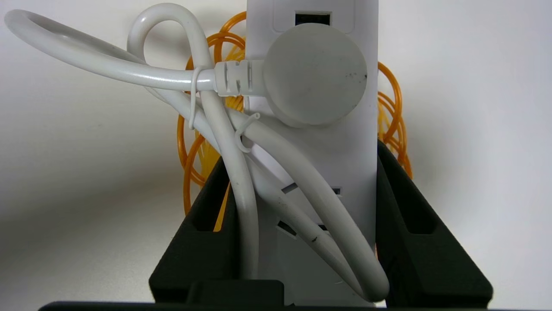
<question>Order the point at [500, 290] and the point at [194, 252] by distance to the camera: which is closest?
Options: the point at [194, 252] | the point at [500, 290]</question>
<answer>the point at [194, 252]</answer>
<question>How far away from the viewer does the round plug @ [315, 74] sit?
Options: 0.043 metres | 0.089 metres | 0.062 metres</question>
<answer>0.089 metres</answer>
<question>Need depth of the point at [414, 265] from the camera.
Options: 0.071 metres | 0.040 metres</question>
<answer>0.071 metres</answer>
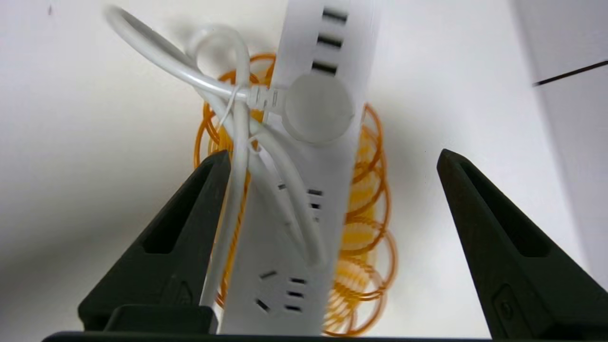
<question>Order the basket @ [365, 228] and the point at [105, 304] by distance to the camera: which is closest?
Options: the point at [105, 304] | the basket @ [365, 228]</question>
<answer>the point at [105, 304]</answer>
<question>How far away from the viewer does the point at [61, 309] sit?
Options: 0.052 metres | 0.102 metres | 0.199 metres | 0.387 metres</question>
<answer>0.199 metres</answer>
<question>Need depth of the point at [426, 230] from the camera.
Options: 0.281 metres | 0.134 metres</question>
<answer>0.281 metres</answer>
